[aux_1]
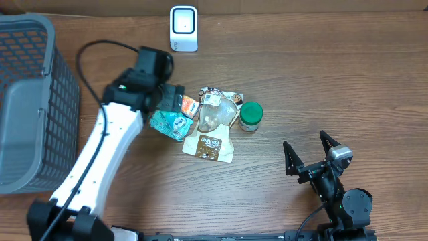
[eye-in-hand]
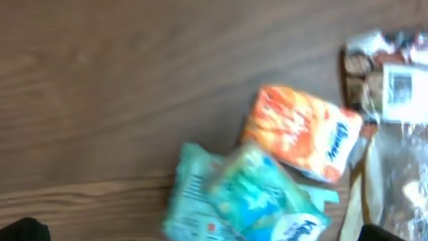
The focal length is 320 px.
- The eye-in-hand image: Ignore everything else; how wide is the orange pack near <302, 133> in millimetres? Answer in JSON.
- {"value_mm": 53}
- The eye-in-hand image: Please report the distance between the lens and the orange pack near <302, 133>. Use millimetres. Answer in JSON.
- {"value_mm": 234}
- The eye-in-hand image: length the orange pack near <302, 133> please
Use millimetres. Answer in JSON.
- {"value_mm": 76}
